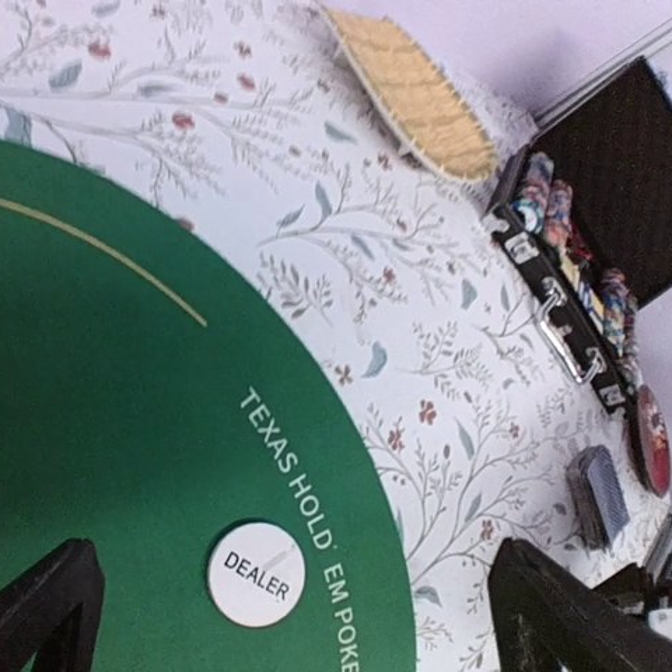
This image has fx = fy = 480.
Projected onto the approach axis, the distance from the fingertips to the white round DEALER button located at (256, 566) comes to 66 millimetres.
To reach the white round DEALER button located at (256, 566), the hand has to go left.
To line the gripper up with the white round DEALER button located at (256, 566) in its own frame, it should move 17 millimetres to the left and 89 millimetres down.
